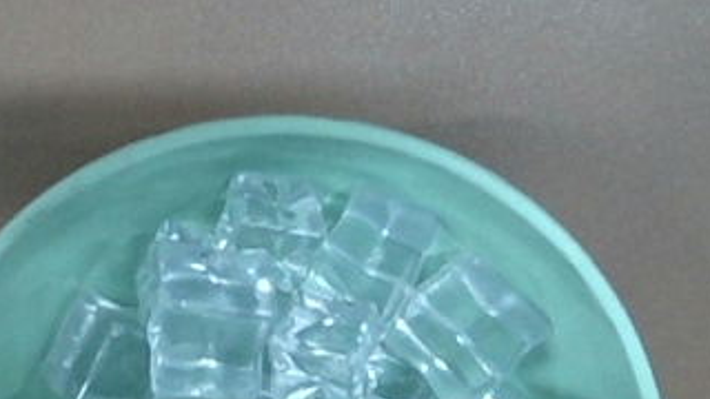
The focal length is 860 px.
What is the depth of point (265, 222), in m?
0.172
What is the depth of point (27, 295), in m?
0.167
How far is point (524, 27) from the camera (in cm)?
19.2
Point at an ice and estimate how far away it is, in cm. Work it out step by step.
Position in the image: (467, 324)
Edge pixels: (422, 372), (509, 286)
Size in the image = √((509 - 422)² + (372 - 286)²) = 122 px
Real size ≈ 2.5 cm
Depth = focal length × real size / size in the image = 860 × 2.5 / 122 = 17.6 cm
